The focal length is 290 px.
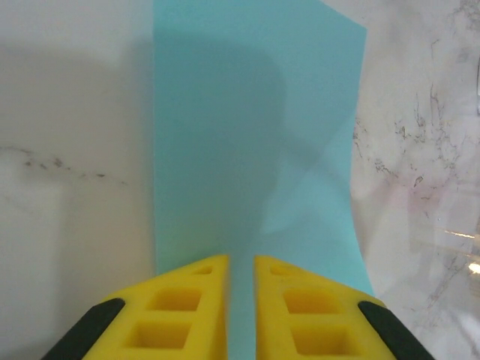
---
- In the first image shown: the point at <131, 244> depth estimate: 7.5 cm
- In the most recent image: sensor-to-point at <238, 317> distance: 10.6 cm
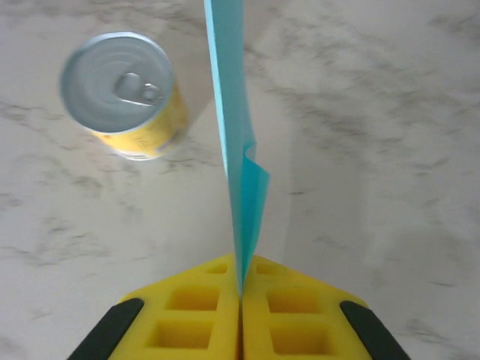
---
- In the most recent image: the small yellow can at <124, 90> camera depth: 19.2 cm
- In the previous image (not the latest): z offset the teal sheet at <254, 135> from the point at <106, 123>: 3.0 cm
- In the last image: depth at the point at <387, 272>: 22.3 cm
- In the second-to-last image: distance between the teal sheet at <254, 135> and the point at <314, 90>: 3.7 cm
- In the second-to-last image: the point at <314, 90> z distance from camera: 11.6 cm
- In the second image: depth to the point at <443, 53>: 26.8 cm
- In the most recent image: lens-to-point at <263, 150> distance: 24.6 cm
